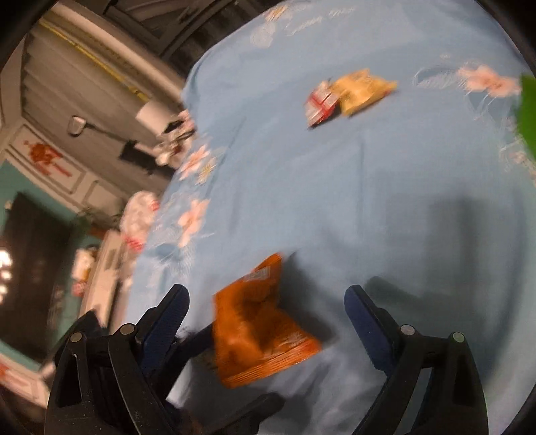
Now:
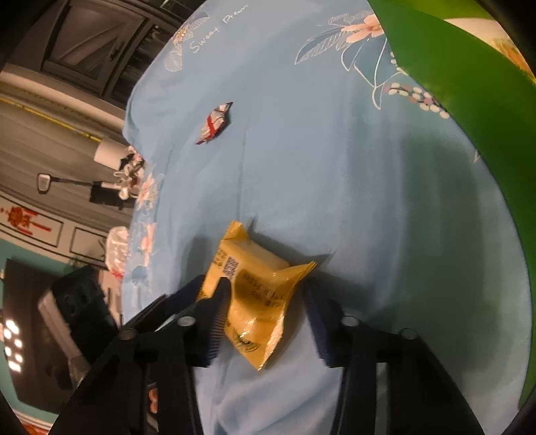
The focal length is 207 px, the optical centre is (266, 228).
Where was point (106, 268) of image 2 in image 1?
[116, 230]
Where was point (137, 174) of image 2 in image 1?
[183, 143]
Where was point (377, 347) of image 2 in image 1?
on the gripper
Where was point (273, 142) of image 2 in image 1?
[405, 158]
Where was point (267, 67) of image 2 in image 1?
[376, 76]
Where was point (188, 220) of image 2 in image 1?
[269, 210]
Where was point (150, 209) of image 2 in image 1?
[199, 183]
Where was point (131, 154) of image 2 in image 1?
[180, 121]
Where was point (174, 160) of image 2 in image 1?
[243, 137]
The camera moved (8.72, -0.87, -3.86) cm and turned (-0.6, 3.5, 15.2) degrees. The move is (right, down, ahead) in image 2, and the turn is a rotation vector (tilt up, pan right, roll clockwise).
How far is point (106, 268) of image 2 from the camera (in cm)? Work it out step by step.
Match in image 1: (116, 230)
Lens distortion: too large to triangulate
Estimated depth ≈ 170.4 cm
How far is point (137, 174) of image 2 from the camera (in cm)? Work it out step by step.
Match in image 1: (183, 143)
Lens distortion: too large to triangulate
Estimated depth ≈ 62.7 cm
